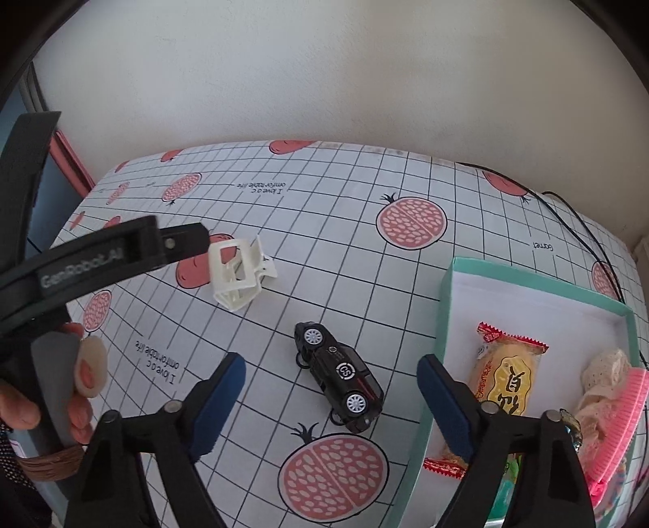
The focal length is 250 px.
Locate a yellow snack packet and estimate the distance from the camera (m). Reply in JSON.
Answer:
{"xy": [506, 378], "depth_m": 0.110}

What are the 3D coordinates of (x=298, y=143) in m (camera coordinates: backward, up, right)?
(-0.307, 0.200, -0.043)

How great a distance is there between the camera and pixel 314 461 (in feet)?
0.419

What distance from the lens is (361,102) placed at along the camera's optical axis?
0.292m

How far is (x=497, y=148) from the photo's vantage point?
10.12 inches

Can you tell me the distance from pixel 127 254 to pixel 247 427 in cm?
13.2

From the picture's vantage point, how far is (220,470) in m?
0.126

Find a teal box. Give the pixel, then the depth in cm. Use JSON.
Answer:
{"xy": [446, 293], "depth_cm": 15.2}

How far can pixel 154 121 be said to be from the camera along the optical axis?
41.3cm

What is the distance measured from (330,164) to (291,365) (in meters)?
0.227

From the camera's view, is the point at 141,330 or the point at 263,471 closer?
the point at 263,471

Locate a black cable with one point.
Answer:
(561, 221)

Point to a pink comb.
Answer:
(624, 422)

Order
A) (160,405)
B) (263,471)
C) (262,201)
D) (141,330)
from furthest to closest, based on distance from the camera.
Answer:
1. (262,201)
2. (141,330)
3. (160,405)
4. (263,471)

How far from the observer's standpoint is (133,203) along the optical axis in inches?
12.60

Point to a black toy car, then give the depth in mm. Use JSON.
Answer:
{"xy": [338, 378], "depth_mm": 125}

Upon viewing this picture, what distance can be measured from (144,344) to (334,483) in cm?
20.0

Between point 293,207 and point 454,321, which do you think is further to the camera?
point 293,207

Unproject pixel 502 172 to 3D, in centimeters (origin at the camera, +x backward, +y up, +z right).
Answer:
(-28.1, 17.3, 26.2)

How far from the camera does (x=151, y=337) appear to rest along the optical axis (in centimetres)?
18.5

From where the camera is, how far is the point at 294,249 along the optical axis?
0.212 m

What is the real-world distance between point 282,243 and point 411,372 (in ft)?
0.492
